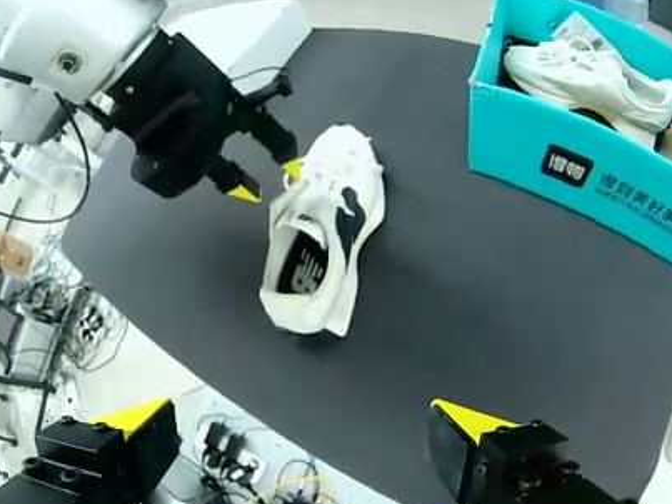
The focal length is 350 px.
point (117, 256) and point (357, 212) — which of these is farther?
point (117, 256)

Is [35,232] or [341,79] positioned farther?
[35,232]

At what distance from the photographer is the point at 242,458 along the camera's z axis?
0.973 meters

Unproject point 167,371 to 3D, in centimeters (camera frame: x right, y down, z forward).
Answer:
(-71.4, 50.2, 132.0)

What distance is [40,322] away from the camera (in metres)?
1.367

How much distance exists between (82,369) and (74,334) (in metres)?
0.219

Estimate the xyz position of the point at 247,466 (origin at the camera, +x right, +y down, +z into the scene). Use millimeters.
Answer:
(-273, 683, 952)

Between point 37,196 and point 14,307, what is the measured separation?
1687 mm

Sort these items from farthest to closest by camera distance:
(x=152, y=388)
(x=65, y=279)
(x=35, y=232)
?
(x=35, y=232), (x=65, y=279), (x=152, y=388)

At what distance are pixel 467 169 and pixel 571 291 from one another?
0.210 metres

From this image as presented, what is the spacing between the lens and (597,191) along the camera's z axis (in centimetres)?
32.9

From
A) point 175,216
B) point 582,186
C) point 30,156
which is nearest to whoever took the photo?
point 582,186

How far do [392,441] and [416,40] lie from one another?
0.663m

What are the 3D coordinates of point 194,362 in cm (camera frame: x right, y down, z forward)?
(-20.0, 15.6, 45.3)

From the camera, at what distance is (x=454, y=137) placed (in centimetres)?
47.7

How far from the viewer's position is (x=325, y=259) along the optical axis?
412mm

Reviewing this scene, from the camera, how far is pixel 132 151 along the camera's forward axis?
69.6cm

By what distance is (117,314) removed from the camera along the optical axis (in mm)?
1510

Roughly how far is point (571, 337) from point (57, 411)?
227.4 cm

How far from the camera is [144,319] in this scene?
19.96 inches

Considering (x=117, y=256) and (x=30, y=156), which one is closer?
(x=117, y=256)

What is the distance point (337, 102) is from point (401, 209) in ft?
0.775

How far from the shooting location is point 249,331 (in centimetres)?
44.9
